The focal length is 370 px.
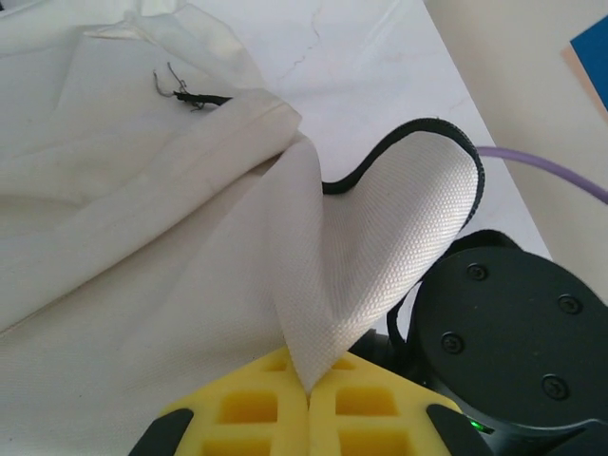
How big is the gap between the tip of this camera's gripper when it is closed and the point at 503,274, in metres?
0.071

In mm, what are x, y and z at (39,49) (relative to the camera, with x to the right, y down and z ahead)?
(-230, -154, 321)

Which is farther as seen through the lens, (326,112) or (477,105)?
(477,105)

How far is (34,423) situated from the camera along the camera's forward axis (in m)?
0.225

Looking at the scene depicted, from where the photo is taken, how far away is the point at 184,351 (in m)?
0.187

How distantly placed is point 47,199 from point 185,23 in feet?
0.771

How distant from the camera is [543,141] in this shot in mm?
561

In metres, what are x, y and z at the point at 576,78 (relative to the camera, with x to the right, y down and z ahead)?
(0.374, -0.205, 0.508)

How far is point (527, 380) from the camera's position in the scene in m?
0.099

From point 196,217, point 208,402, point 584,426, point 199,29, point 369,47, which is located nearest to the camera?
point 208,402

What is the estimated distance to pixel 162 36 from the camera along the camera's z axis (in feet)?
1.239

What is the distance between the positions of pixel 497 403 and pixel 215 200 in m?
0.250

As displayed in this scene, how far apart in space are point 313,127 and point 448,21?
387 mm

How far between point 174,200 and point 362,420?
256mm

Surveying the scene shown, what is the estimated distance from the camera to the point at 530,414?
0.094 m

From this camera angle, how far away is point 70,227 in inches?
10.66

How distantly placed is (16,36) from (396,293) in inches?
15.67

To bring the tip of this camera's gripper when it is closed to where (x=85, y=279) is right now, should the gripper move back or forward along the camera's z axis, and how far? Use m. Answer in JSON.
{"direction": "forward", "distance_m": 0.169}

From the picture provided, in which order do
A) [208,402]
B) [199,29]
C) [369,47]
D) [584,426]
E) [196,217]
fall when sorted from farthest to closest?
[369,47], [199,29], [196,217], [584,426], [208,402]

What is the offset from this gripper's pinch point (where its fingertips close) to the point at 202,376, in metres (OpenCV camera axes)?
(-0.051, 0.038, 0.088)

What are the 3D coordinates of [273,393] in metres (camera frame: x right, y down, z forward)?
(-0.006, 0.032, 0.071)

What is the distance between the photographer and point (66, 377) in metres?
0.236

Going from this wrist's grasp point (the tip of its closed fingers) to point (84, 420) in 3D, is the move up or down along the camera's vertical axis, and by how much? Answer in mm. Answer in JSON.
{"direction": "down", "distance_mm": 83}

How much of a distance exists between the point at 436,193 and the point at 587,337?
2.63 inches

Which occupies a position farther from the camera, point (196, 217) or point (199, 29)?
point (199, 29)

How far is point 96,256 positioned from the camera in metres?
0.266
